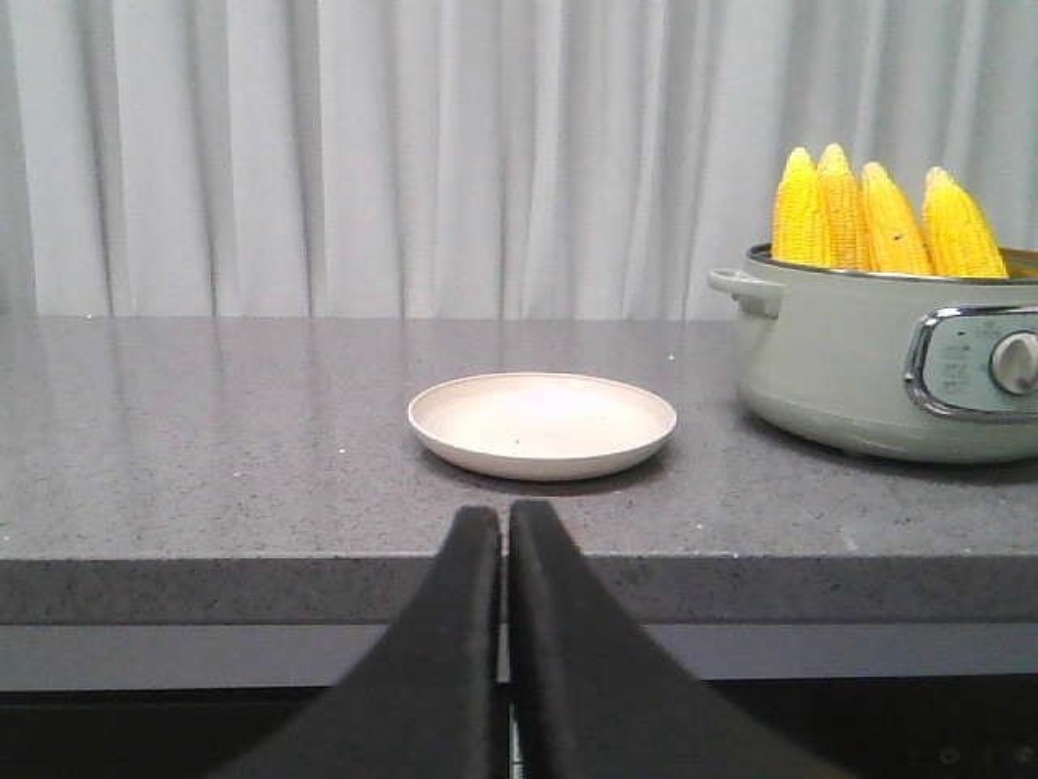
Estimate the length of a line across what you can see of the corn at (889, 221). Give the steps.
True size ≈ 4.3 cm
Edge pixels: (865, 229), (916, 213)
Size in pixels = √((916 - 865)² + (229 - 213)²) = 53 px
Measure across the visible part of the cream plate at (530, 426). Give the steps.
True size ≈ 18.7 cm
Edge pixels: (409, 426), (675, 426)
Size in pixels = 675 - 409 = 266 px
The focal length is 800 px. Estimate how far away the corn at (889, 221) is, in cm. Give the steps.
Depth = focal length × true size / size in pixels = 800 × 4.3 / 53 = 64.9 cm
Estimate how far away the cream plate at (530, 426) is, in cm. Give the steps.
Depth = focal length × true size / size in pixels = 800 × 18.7 / 266 = 56.2 cm
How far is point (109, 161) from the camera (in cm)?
100.7
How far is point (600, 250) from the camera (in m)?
1.04
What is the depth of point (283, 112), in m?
0.98
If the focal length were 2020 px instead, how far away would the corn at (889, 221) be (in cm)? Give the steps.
Depth = focal length × true size / size in pixels = 2020 × 4.3 / 53 = 163.9 cm
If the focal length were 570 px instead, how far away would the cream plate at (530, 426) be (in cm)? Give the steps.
Depth = focal length × true size / size in pixels = 570 × 18.7 / 266 = 40.1 cm
